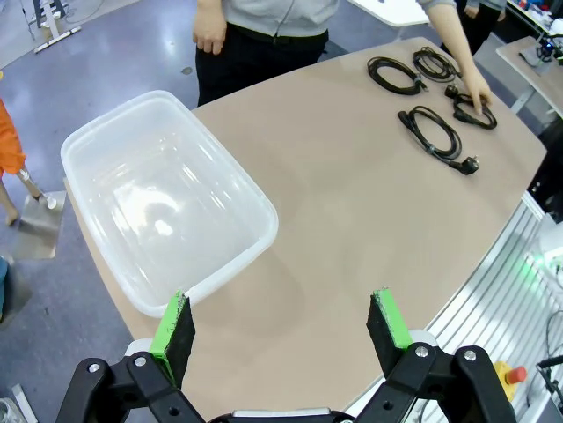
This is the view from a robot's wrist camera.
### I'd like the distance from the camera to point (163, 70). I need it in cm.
197.6 cm

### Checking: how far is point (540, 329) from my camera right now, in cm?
64.4 cm

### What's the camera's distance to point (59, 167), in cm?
153.0 cm

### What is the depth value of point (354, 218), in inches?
21.7 in

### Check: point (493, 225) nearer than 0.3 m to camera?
no

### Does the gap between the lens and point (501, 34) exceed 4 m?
no

